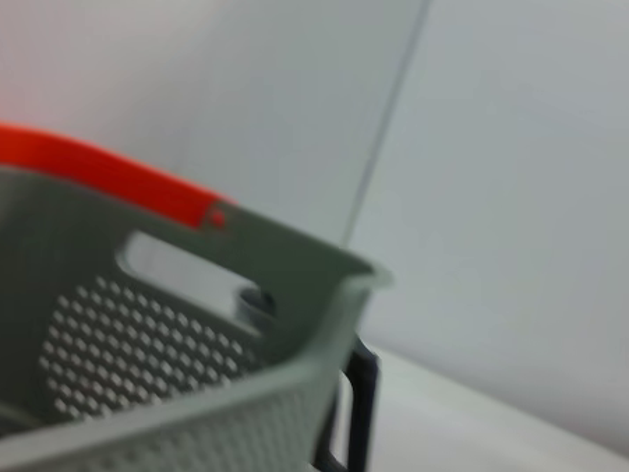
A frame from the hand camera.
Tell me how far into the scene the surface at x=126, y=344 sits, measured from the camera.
498 mm
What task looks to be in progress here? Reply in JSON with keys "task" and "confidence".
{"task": "unclear, possibly handling or approaching a plastic basket", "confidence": "low"}
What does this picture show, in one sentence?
A blurry close view of a grey-green perforated plastic basket with an orange-red strip on its rim, in front of a pale wall.
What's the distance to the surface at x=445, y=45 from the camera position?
928 mm
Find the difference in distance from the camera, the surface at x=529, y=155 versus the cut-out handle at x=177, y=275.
187 mm
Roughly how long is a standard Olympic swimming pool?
An Olympic swimming pool is 50 metres long.
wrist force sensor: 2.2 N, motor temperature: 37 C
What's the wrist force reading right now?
The wrist force sensor reads 2.2 N.
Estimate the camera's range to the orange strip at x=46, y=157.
502 mm
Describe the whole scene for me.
A grey-green plastic basket with small perforations and a slot in its side fills the lower left, with a bright orange-red strip along part of its rim. A dark, blurry part shows beside the basket's corner. Behind it is a plain pale wall with a thin seam running down it, and the whole image is a bit blurred.
